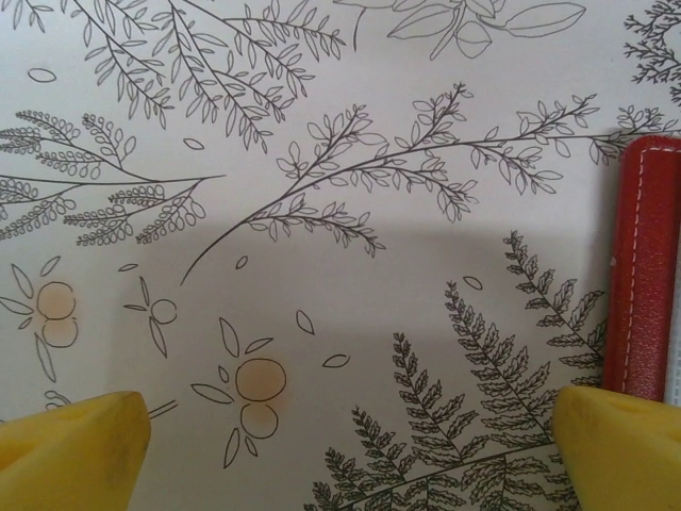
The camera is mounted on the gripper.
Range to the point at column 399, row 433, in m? 0.101
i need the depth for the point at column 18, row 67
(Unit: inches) 4.4
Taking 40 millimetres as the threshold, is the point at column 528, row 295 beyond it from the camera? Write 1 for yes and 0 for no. 1
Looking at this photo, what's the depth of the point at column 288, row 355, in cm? 10.4
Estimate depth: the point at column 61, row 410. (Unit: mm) 81
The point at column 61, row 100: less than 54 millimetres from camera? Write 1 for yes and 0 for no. 0
